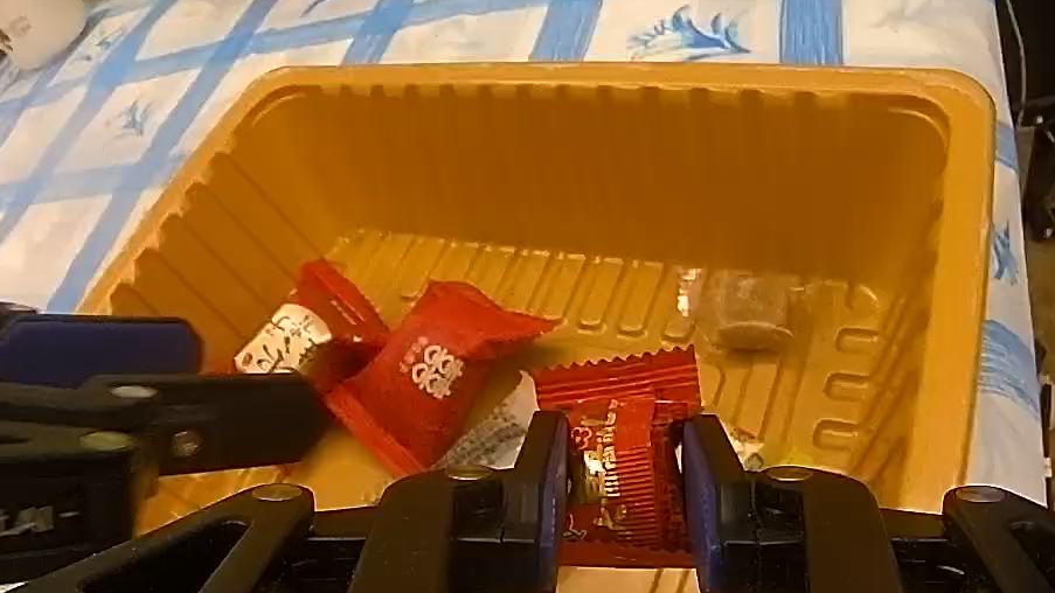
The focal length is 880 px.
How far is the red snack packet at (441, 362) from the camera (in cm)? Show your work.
True span: about 6.1 cm
Opposite edges: (366, 445), (495, 304)
Apparent span = sqrt((495 - 366)^2 + (445 - 304)^2) = 191 px
Depth = focal length * true span / apparent span = 880 * 6.1 / 191 = 28.1 cm
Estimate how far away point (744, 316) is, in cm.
26.1
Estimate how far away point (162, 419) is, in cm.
13.0
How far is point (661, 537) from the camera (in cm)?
12.8
